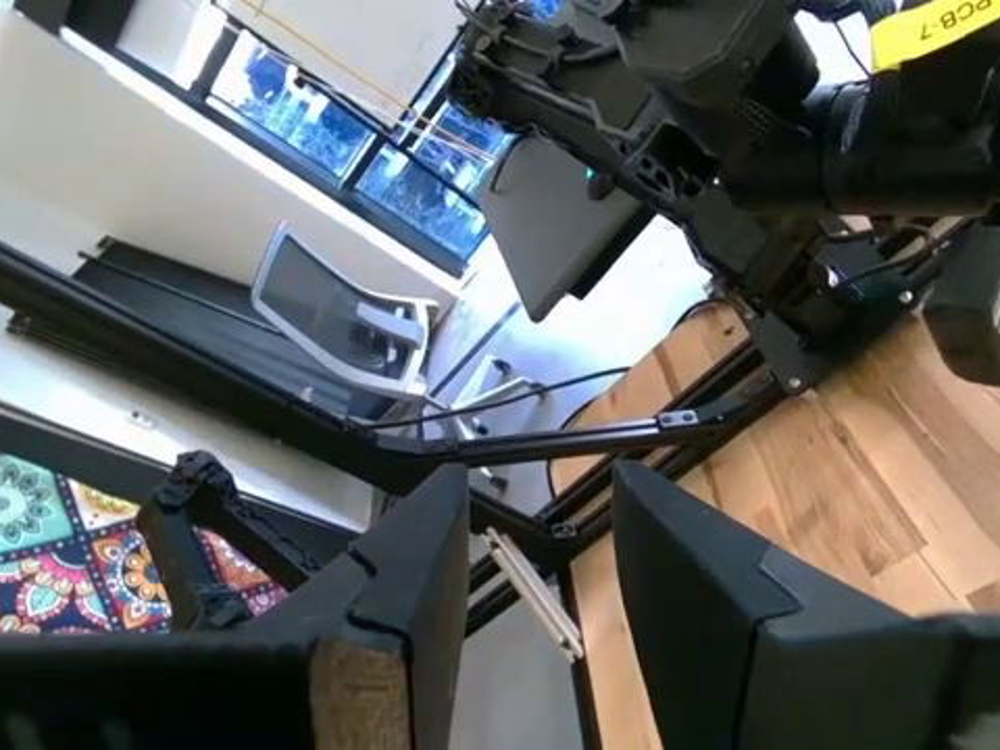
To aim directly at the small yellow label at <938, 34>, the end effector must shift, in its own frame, up.
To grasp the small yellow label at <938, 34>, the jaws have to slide right.
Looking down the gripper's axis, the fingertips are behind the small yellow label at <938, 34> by 0.14 m.
